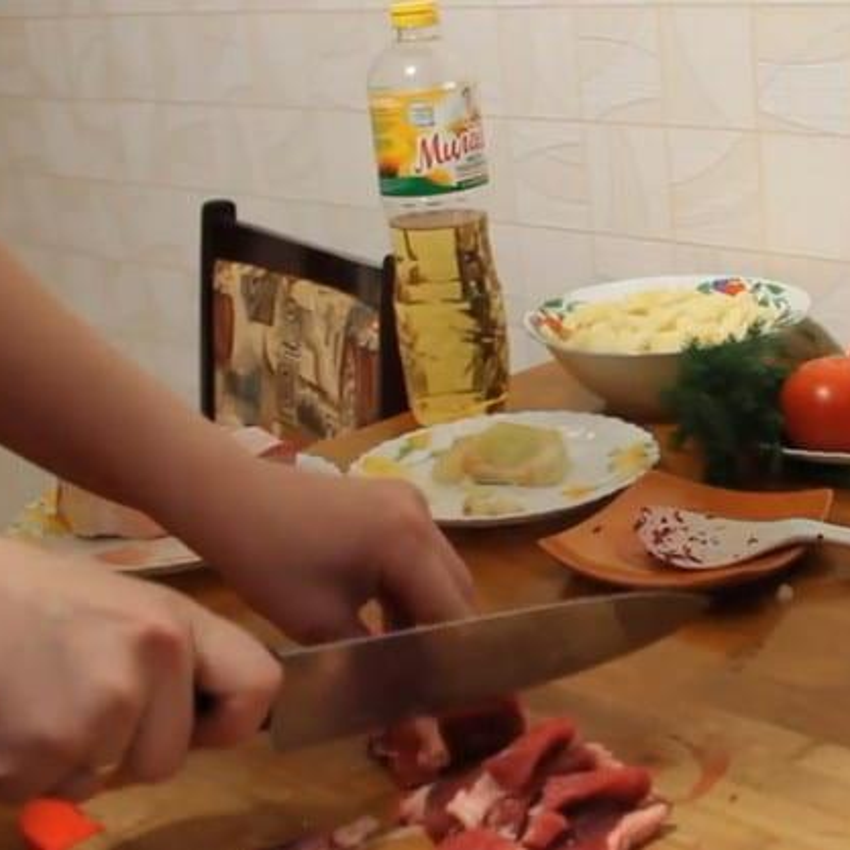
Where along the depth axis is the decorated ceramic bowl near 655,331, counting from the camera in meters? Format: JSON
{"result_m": 2.01}

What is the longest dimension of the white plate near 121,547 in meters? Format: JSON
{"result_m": 0.23}

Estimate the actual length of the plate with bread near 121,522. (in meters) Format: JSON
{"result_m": 0.23}

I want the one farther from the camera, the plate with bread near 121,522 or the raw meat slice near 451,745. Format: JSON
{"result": "plate with bread"}

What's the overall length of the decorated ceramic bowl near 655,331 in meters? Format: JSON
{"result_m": 0.20}

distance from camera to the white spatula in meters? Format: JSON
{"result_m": 1.70}

